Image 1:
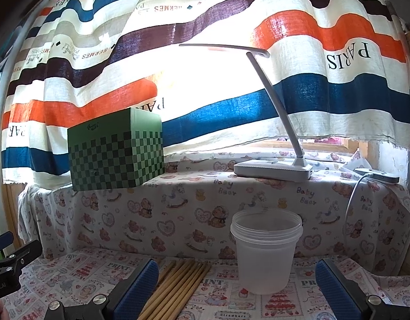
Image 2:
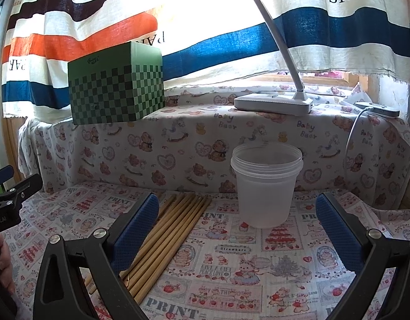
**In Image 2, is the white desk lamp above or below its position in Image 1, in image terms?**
Above.

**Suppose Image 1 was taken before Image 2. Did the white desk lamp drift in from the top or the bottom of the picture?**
The bottom.

